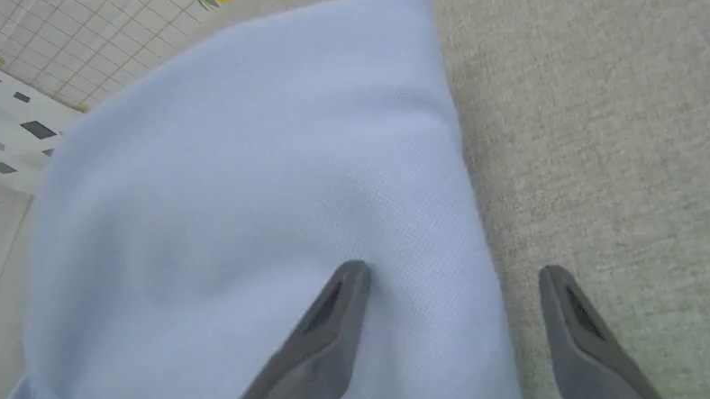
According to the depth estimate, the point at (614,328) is 4 inches from the camera.
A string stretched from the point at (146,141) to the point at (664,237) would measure 6 inches.
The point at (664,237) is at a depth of 4 inches.
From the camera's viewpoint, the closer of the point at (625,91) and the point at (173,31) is the point at (625,91).
